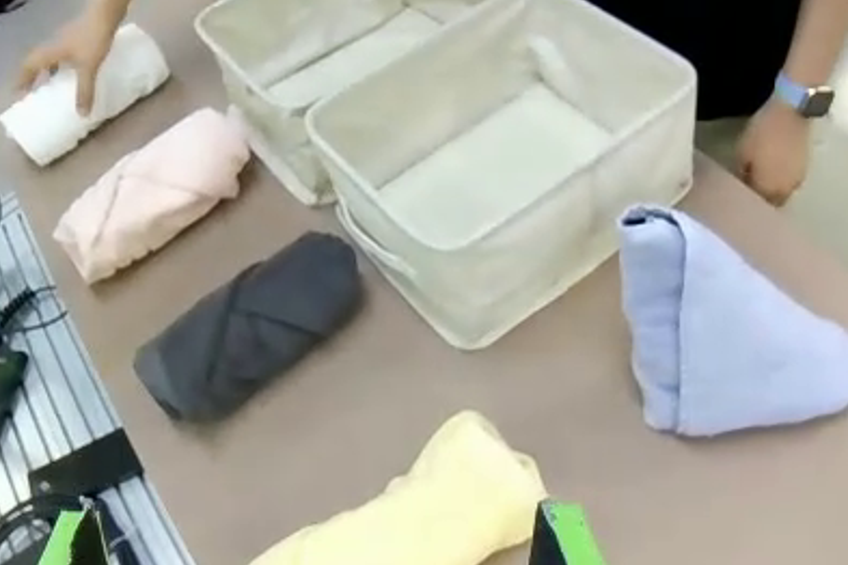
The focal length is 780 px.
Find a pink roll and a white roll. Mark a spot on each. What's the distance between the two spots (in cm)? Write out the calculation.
Pink roll: pixel (160, 188), depth ~ 76.4 cm
White roll: pixel (46, 123), depth ~ 90.3 cm
Difference across the image ~ 20.6 cm
Depth difference = 90.3 - 76.4 = 13.9 cm
Distance = sqrt(difference across the image**2 + depth difference**2) = sqrt(20.6**2 + 13.9**2) = 24.9 cm
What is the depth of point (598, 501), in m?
0.550
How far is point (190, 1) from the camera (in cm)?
107.5
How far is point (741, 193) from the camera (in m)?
0.660
